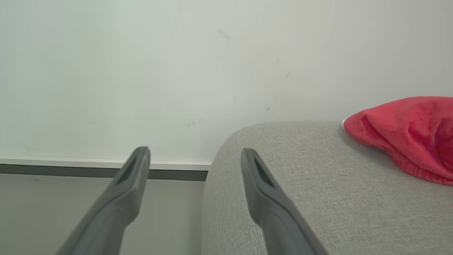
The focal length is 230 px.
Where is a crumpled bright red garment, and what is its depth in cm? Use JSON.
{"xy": [432, 140], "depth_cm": 21.0}
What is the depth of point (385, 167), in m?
0.24
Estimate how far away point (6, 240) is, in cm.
54.2
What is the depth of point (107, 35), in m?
0.52
